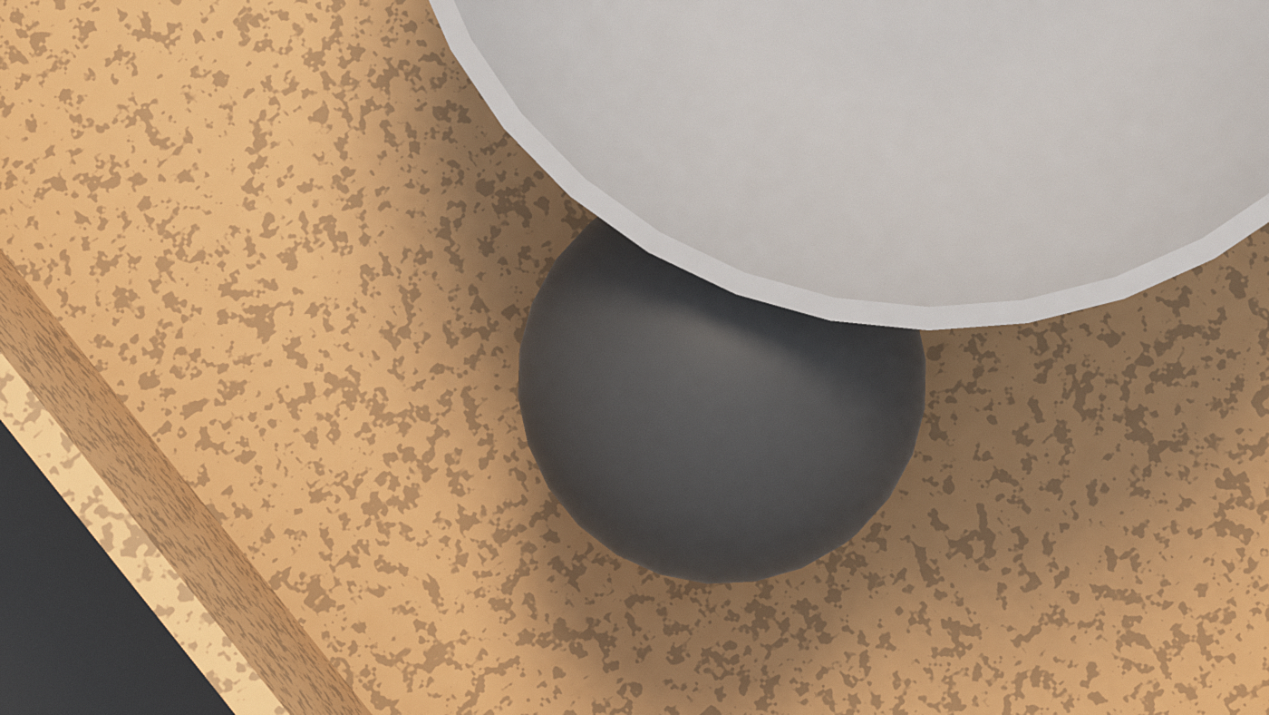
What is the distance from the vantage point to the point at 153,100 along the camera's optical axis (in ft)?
1.477

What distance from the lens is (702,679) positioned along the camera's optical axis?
446 mm

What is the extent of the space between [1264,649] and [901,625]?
0.054m

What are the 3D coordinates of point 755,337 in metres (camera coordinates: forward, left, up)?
(0.393, -0.016, 0.003)

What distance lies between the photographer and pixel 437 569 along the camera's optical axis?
0.447 meters

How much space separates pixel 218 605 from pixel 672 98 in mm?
91

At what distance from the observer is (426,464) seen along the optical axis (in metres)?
0.448

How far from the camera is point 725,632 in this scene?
1.466ft

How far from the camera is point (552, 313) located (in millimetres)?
407

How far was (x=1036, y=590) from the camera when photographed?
447 mm

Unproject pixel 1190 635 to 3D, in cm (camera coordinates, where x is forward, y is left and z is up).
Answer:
(44.7, -8.2, -4.1)

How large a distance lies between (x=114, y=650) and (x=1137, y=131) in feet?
0.554

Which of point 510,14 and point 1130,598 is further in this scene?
point 1130,598

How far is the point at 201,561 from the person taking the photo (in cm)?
40.2

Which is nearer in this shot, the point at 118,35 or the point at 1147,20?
the point at 1147,20

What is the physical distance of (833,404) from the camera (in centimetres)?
39.6

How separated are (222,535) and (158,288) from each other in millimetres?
39

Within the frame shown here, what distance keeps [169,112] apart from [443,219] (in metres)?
0.044

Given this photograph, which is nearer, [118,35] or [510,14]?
[510,14]

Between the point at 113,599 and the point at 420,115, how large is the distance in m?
0.085

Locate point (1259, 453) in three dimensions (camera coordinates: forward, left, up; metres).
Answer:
(0.448, -0.093, -0.014)
